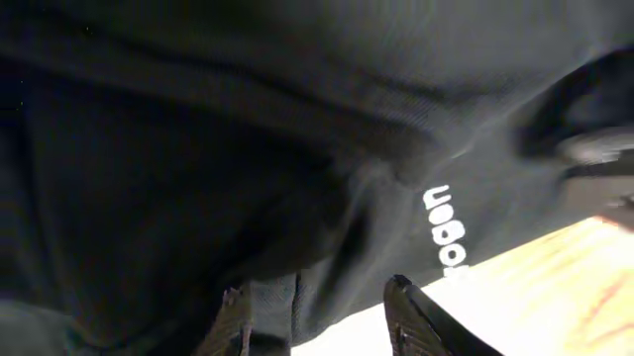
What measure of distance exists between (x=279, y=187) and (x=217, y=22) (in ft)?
0.176

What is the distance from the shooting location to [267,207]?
0.364 ft

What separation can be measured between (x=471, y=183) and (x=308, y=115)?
7.1 centimetres

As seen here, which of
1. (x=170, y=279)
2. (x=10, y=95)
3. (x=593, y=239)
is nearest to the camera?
(x=10, y=95)

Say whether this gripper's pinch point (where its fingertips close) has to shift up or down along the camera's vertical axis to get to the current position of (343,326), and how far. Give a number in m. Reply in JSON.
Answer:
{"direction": "down", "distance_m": 0.029}

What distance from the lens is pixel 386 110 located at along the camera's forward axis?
11.2cm

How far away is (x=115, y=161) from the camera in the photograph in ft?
0.313

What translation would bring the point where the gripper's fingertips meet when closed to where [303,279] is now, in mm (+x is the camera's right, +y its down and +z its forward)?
(-5, 2, 19)

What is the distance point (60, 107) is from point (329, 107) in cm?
7.8

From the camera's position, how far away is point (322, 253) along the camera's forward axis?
11.5cm

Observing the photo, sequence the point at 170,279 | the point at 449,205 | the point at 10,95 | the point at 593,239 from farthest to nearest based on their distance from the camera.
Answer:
the point at 593,239 > the point at 449,205 > the point at 170,279 > the point at 10,95

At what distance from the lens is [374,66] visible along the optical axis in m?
0.107

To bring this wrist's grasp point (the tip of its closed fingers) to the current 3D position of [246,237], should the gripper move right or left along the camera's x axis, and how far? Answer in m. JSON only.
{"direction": "left", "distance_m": 0.024}

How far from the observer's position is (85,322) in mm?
99

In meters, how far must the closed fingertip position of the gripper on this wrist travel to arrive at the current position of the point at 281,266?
0.020

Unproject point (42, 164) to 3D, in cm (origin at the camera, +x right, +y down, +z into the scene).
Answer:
(-7.8, -0.4, 8.9)

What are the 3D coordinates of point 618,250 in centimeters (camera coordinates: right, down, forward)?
(16.1, 3.9, 17.2)

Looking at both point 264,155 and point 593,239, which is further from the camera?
point 593,239

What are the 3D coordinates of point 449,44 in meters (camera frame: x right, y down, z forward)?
(0.045, -0.047, 0.112)

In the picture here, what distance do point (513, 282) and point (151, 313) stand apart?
160mm

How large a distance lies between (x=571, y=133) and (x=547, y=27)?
43mm

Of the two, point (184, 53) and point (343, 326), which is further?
point (343, 326)

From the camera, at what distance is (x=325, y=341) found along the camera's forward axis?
0.444ft

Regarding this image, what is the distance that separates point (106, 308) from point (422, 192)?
0.375ft

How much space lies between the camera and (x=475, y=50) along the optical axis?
116 mm

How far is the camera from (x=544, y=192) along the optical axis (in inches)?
5.38

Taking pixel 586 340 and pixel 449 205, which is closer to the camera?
pixel 449 205
